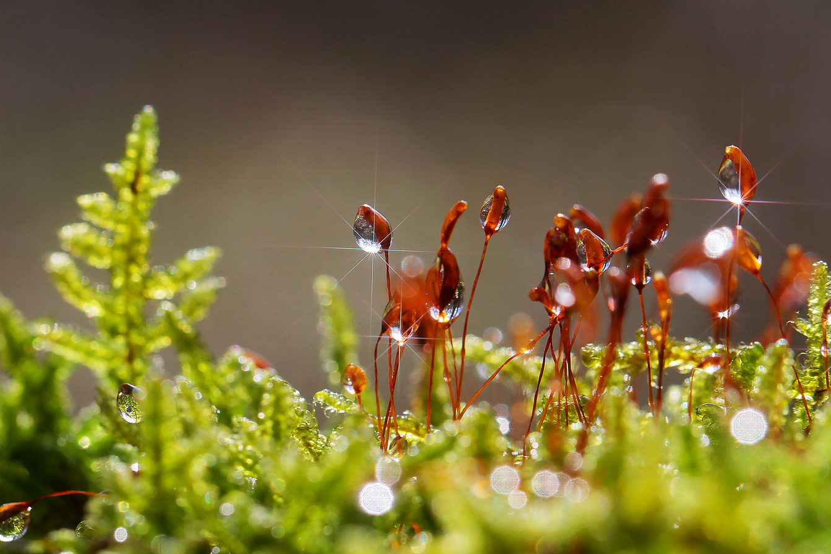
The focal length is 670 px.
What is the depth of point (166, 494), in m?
0.029
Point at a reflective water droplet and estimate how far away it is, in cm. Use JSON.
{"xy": [737, 178], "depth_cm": 4.0}
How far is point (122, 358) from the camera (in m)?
0.045
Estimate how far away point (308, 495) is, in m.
0.027
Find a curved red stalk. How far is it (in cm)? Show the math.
Position in the image: (464, 326)
Edge pixels: (454, 418), (485, 235)
Size in the image = sqrt((485 - 454)^2 + (418 - 235)^2) = 186 px
True size ≈ 1.2 cm
Depth = focal length * true size / size in the image = 670 * 1.2 / 186 = 4.3 cm
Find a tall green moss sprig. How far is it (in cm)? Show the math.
Position in the image: (125, 268)
Edge pixels: (109, 391), (147, 107)
Size in the image = sqrt((147 - 109)^2 + (391 - 107)^2) = 287 px
True size ≈ 2.0 cm
Depth = focal length * true size / size in the image = 670 * 2.0 / 287 = 4.7 cm
